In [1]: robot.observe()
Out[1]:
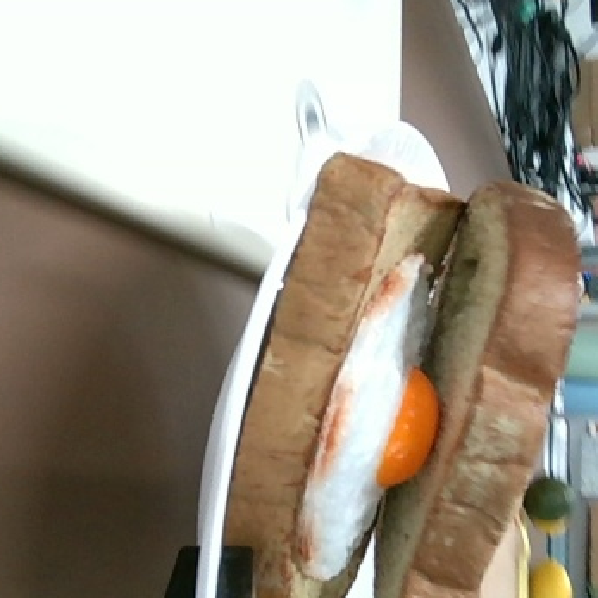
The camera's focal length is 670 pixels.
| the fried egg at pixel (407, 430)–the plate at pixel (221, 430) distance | 5 centimeters |
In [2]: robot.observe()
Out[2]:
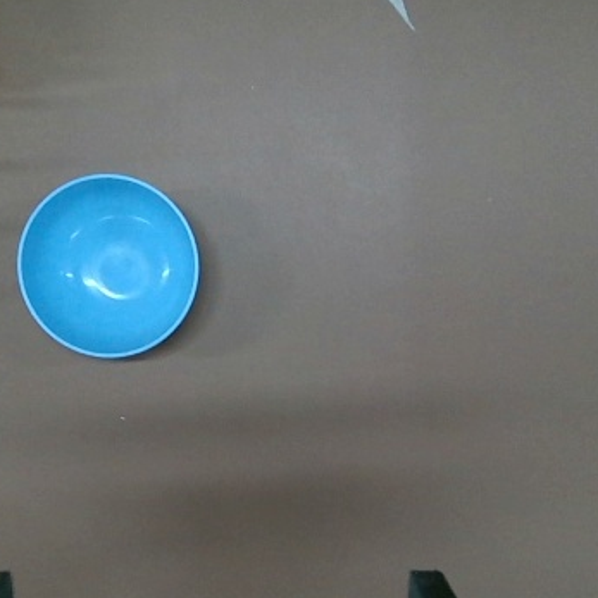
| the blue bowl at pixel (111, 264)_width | 14 centimeters |
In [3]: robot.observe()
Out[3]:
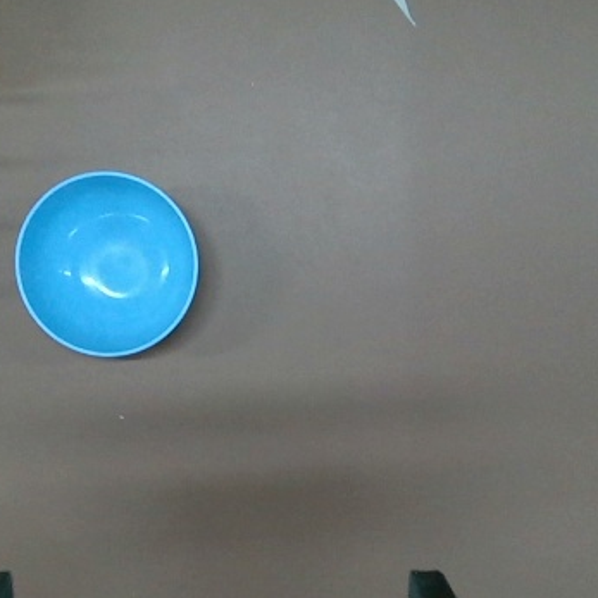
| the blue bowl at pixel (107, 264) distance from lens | 53 centimeters |
